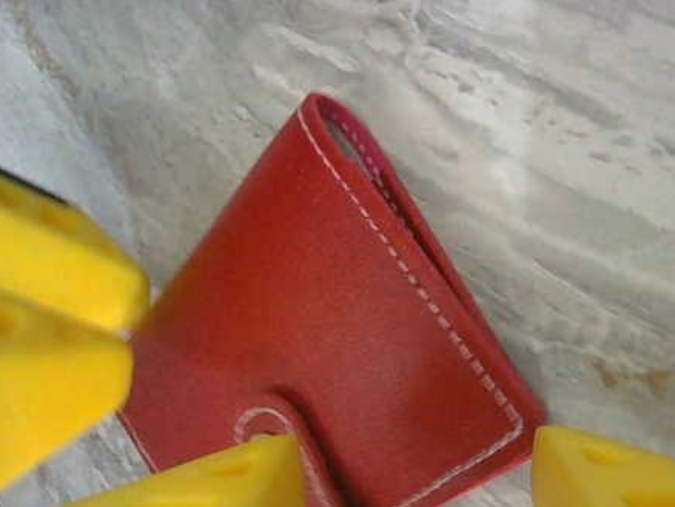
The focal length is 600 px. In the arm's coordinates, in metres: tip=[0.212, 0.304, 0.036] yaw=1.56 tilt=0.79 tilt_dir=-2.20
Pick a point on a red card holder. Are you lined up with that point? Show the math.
Red card holder: at (321, 322)
Going straight down, the gripper lands at: (463, 436)
Gap right in the image ≈ -0.029 m
Gap up in the image ≈ 0.018 m
Image right, in the arm's axes = (cos(yaw), sin(yaw)) = (cos(1.56), sin(1.56)) = (0.011, 1.000)
Image up, in the arm's axes = (-sin(yaw), cos(yaw)) = (-1.000, 0.011)
Move = gap right * image right + gap up * image up = -0.029 * (0.011, 1.000) + 0.018 * (-1.000, 0.011) = (-0.018, -0.029) m
New position = tip + move = (0.212, 0.304) + (-0.018, -0.029) = (0.194, 0.275) m
Length of the move = sqrt((-0.018)^2 + (-0.029)^2) = 0.034 m
Lined up (within 0.02 m)? 0.034 >= 0.02, so no
